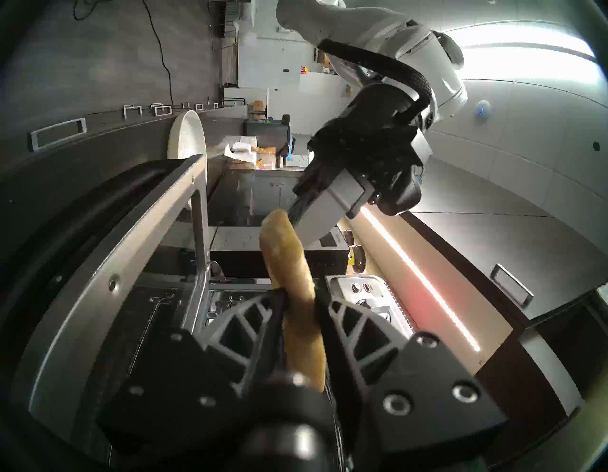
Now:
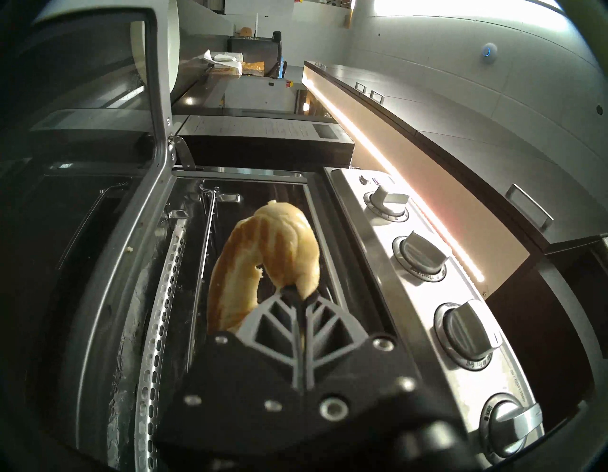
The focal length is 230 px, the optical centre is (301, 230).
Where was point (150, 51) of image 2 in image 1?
[195, 213]
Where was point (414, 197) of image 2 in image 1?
[414, 270]
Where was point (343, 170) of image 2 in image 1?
[339, 279]
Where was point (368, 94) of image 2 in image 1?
hidden
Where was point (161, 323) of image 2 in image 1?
hidden
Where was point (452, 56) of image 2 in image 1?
[448, 118]
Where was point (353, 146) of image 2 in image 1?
[348, 250]
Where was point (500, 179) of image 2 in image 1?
[486, 258]
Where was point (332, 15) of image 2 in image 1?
[335, 85]
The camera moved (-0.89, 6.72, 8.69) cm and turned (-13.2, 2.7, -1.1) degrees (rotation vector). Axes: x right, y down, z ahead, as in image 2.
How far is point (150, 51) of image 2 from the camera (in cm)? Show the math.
In image 1: (195, 213)
Lens distortion: too large to triangulate
Estimated depth ≈ 15.9 cm
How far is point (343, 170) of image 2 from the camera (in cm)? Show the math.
In image 1: (339, 279)
Lens distortion: small
Without the rotation = (339, 279) rotated by (13.2, -2.7, 1.1) degrees = (327, 226)
Disparity in y = 226 - 170 = 56 px
Pixels from centre = 226 - 230 = -4 px
Depth = (focal length · move down - pixels from centre · move ahead) / disparity = (230 · 6.72 - (-4) · 8.69) / 56 = (1545.6 - (-34.76)) / 56 = 1580.36 / 56 = 28.2 cm
